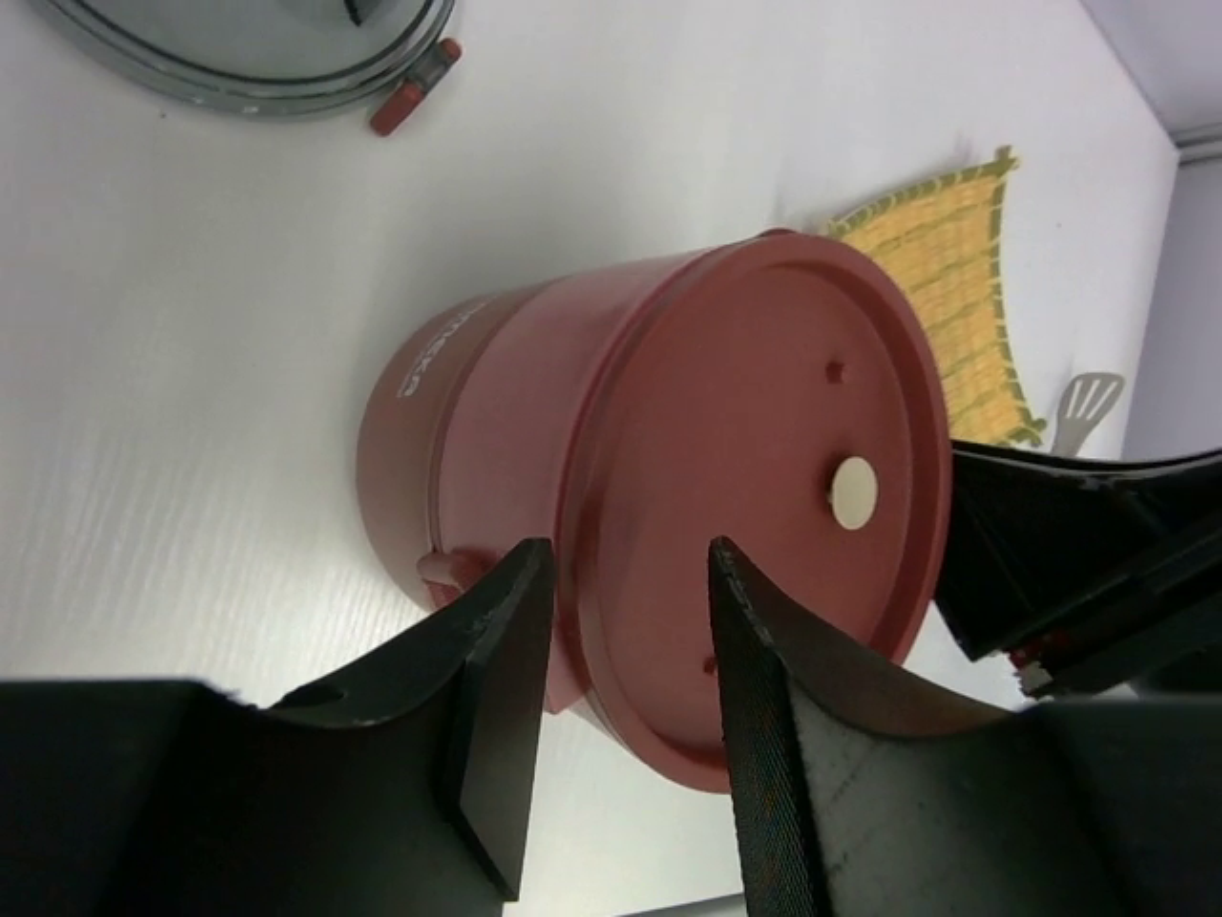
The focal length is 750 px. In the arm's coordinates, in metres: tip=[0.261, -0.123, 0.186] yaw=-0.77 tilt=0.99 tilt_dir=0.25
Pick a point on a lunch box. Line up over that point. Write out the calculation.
Lunch box: pixel (631, 421)
Going straight down, the gripper lands at: (594, 547)
Error right in the picture ≈ 0.010 m
Error up in the picture ≈ 0.027 m
Picture right, in the arm's axes = (cos(yaw), sin(yaw)) = (cos(-0.77), sin(-0.77)) = (0.718, -0.696)
Picture up, in the arm's axes = (-sin(yaw), cos(yaw)) = (0.696, 0.718)
Move = error right × picture right + error up × picture up = 0.010 × (0.718, -0.696) + 0.027 × (0.696, 0.718) = (0.026, 0.012) m
Goal = tip + move = (0.261, -0.123) + (0.026, 0.012) = (0.287, -0.111) m
Length of the move = √(0.026² + 0.012²) = 0.029 m
Lined up before moving (within 0.02 m)? 0.029 ≥ 0.02, so no
